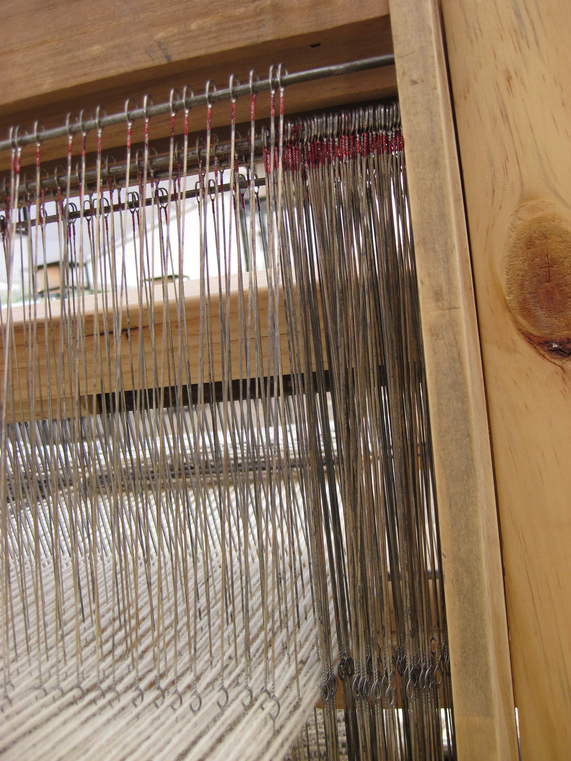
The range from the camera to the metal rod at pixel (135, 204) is 9.0 inches.
